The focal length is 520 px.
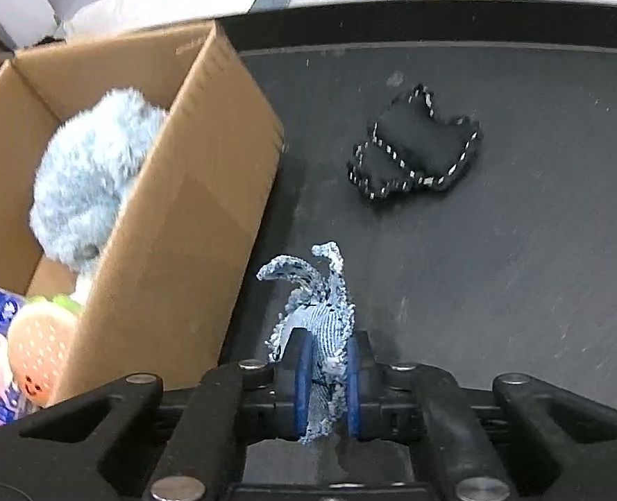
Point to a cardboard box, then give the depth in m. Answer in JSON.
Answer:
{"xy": [179, 204], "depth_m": 0.190}

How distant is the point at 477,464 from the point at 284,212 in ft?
0.70

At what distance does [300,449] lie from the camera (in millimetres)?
205

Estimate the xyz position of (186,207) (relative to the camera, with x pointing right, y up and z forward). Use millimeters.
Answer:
(-47, 16, 193)

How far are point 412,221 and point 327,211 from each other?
0.144 ft

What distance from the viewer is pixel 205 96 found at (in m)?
0.20

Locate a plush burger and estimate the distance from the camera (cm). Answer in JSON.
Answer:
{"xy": [40, 339], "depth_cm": 20.9}

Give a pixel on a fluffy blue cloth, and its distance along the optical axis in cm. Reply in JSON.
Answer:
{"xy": [89, 176], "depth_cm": 21.9}

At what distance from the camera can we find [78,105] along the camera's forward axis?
0.28 m

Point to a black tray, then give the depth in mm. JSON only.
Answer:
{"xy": [561, 287], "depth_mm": 206}

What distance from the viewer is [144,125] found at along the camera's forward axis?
205 millimetres

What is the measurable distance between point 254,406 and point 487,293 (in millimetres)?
150

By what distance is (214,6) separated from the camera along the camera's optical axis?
49.25 inches

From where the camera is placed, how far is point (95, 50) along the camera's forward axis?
9.24 inches

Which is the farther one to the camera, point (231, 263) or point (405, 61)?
point (405, 61)

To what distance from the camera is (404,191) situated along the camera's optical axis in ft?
0.80

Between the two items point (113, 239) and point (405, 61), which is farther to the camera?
point (405, 61)

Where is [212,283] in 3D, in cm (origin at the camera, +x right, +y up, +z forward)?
(-4.0, -1.4, 21.2)

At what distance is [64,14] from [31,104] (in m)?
1.63

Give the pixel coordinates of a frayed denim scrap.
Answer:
(318, 308)

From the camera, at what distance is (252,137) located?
0.23m
